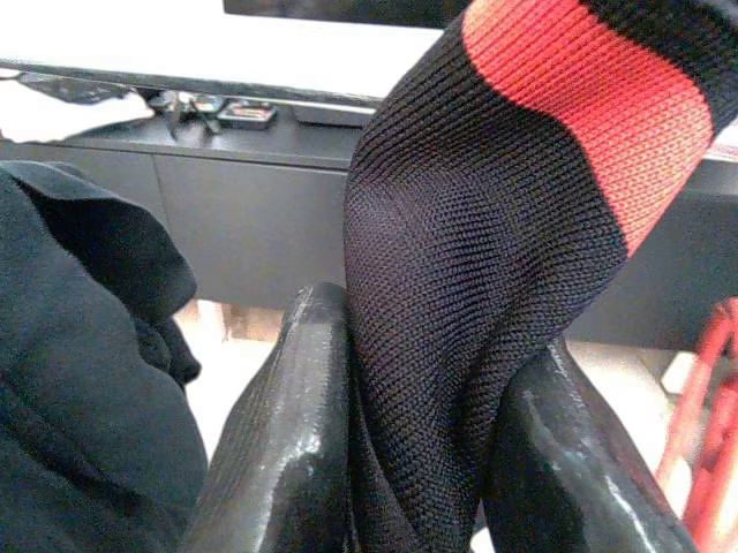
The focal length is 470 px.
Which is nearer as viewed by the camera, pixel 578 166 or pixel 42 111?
pixel 578 166

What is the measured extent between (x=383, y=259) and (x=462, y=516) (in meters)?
0.04

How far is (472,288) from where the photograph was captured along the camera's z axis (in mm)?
65

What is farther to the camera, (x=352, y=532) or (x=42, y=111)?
(x=42, y=111)

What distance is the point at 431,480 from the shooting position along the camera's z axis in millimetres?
63

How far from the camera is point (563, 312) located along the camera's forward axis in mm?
64

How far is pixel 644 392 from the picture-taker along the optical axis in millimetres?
1021

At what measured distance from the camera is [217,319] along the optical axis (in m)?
1.01

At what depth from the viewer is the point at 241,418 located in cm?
6.1

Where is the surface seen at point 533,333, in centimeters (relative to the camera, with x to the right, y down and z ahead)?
(2.2, 0.8, 6.4)

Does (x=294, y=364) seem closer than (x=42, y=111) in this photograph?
Yes

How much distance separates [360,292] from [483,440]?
0.03m

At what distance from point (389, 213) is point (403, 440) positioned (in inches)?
1.28

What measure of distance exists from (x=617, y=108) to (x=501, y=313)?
30 mm

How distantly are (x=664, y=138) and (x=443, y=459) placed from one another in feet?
0.17

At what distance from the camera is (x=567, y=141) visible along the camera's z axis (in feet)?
0.20

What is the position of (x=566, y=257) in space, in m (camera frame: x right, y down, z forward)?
(0.026, -0.002, 0.063)

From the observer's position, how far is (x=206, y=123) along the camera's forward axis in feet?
2.66

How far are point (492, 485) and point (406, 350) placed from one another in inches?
0.94

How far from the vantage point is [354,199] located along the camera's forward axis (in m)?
0.07

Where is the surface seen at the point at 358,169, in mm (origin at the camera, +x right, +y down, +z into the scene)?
(-3, -17, 75)
